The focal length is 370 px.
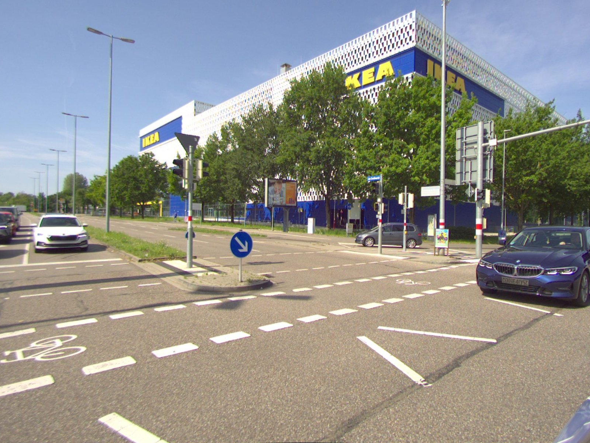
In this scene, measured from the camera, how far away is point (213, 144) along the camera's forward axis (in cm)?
6266

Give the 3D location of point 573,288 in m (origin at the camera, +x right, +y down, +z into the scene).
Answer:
(4.78, 1.10, 6.16)

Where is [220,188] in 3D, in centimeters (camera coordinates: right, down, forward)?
(-1195, -514, 5907)

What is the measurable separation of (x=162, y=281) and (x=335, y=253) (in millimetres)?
9191

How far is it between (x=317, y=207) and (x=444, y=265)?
50.9 m

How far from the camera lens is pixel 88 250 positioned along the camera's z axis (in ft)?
51.3

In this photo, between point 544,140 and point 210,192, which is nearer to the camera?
point 544,140

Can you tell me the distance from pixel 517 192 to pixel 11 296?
42136 millimetres

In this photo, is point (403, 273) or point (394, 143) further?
point (394, 143)

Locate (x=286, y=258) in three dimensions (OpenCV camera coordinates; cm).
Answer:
(-32, 135, 1414)

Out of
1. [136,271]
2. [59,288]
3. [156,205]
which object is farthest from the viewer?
[156,205]

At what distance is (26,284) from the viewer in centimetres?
840

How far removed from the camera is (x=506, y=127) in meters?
35.4

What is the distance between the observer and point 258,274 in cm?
909

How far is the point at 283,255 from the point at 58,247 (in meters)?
8.59

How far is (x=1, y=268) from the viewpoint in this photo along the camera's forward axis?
416 inches

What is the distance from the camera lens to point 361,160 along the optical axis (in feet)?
113

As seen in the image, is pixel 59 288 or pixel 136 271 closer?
pixel 59 288

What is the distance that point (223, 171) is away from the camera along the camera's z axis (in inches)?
2279

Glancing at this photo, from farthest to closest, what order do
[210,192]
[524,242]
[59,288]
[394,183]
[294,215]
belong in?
[294,215], [210,192], [394,183], [524,242], [59,288]

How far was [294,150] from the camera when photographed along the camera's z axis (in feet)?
134

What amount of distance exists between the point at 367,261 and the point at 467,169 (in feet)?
27.7

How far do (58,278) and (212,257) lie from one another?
5324 mm
